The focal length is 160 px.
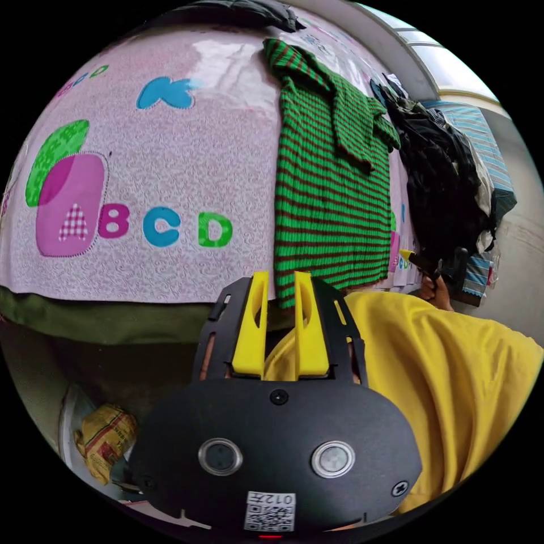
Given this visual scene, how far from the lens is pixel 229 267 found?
214mm

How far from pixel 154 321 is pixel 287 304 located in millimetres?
205

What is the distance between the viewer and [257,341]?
7.3 centimetres

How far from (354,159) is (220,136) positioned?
30.0cm

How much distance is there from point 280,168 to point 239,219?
104 mm

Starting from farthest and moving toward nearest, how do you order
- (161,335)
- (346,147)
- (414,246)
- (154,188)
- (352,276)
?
(414,246), (352,276), (346,147), (161,335), (154,188)

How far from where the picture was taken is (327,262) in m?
0.306

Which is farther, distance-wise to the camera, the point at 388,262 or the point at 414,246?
the point at 414,246

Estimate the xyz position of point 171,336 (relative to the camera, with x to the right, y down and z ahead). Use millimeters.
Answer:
(-151, 88, 196)

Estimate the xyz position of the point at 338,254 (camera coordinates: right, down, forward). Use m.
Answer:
(0.132, -0.045, 0.318)

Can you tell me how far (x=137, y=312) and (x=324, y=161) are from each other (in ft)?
1.319

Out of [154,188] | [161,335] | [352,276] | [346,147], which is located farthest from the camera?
[352,276]

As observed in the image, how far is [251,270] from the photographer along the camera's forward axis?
0.749 feet

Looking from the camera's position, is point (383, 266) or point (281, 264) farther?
point (383, 266)

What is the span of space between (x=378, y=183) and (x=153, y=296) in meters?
0.567

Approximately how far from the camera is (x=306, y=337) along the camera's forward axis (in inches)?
2.93

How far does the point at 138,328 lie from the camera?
170 millimetres

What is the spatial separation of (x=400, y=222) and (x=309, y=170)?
0.477 metres

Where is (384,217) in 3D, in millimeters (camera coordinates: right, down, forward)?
(318, -169, 382)

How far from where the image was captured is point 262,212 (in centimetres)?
22.3

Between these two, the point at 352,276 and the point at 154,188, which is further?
the point at 352,276

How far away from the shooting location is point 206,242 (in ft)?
0.645

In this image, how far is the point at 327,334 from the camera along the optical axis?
0.247 ft
